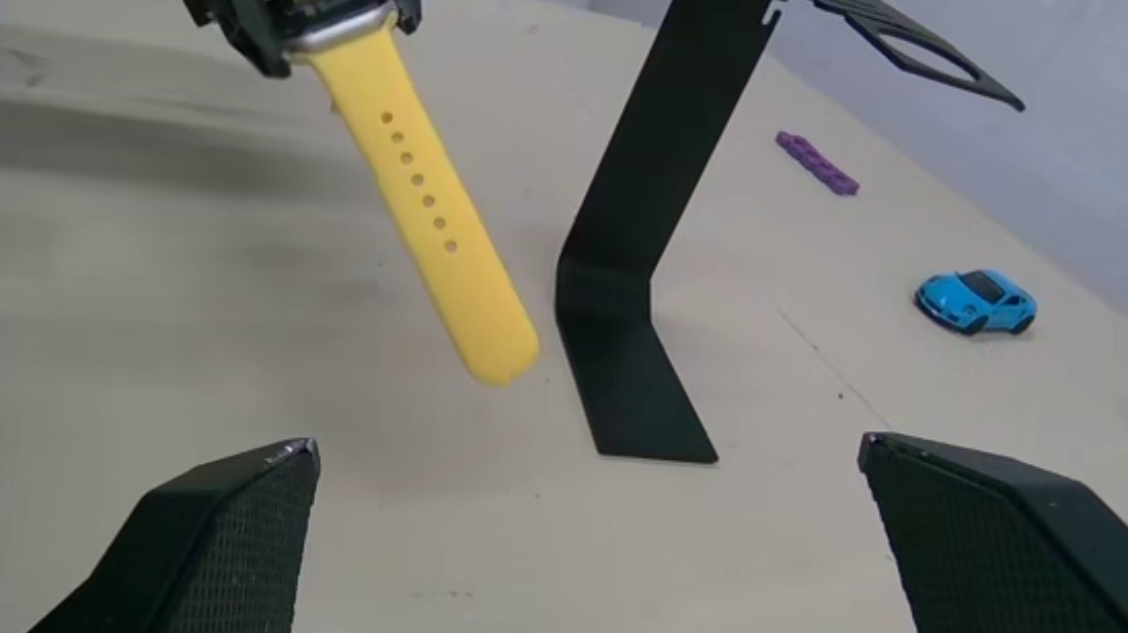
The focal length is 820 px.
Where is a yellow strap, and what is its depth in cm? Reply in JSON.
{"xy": [366, 75], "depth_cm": 21.9}
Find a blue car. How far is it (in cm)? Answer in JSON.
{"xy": [976, 301], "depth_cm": 52.1}
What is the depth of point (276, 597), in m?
0.087
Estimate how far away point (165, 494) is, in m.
0.075
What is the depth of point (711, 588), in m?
0.280
